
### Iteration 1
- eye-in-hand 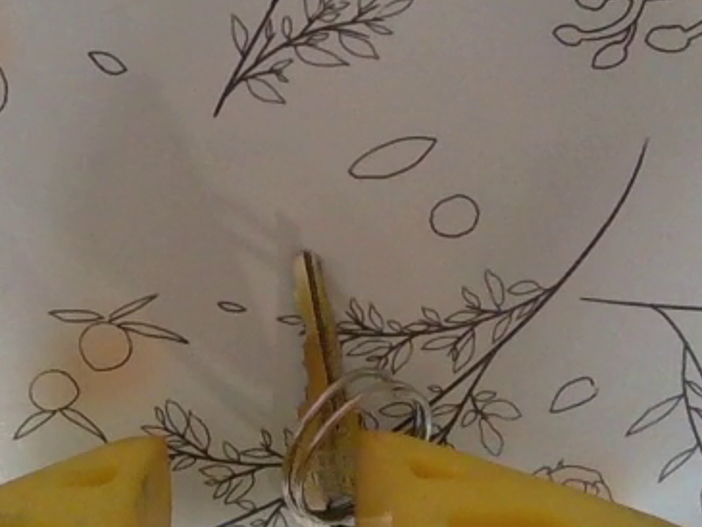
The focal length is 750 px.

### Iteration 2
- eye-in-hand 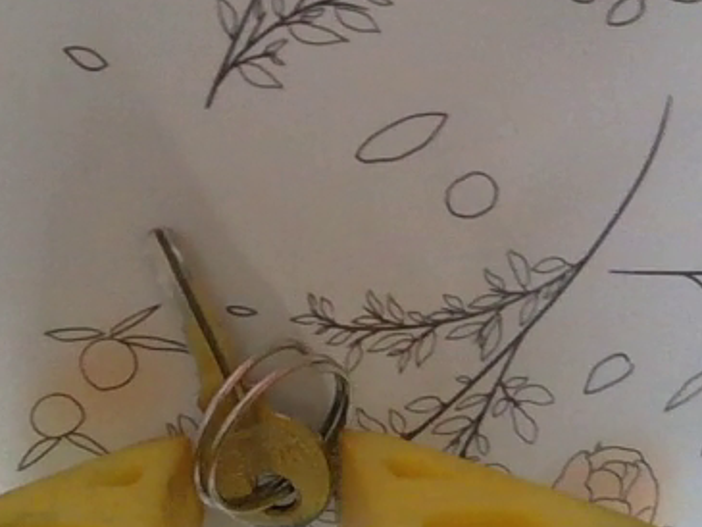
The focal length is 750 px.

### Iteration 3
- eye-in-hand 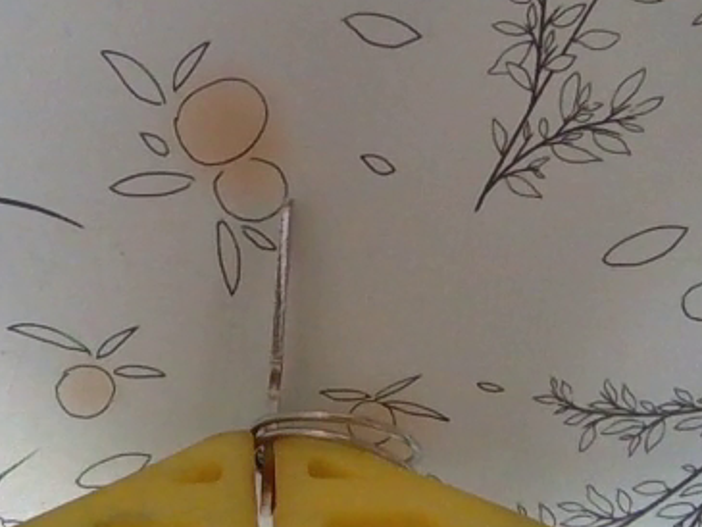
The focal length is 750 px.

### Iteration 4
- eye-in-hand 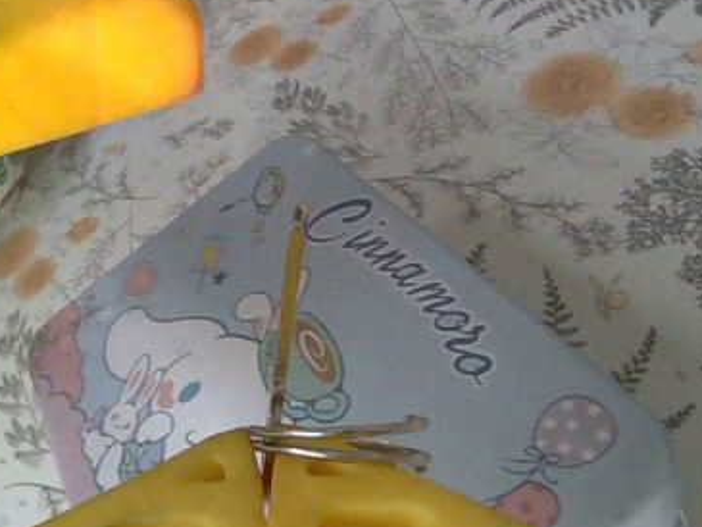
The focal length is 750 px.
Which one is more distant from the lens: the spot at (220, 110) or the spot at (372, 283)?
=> the spot at (220, 110)
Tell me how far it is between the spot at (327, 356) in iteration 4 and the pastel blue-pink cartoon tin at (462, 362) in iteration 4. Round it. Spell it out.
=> four centimetres
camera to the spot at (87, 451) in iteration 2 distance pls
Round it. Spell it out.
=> nine centimetres
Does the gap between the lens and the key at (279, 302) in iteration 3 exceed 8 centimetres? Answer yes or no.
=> yes
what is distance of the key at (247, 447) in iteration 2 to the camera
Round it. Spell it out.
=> nine centimetres
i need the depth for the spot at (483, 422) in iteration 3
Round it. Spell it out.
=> eleven centimetres
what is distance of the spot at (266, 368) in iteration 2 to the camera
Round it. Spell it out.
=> nine centimetres
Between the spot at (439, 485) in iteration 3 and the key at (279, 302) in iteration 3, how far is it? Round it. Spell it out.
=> three centimetres
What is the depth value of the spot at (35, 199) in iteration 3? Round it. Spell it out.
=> ten centimetres
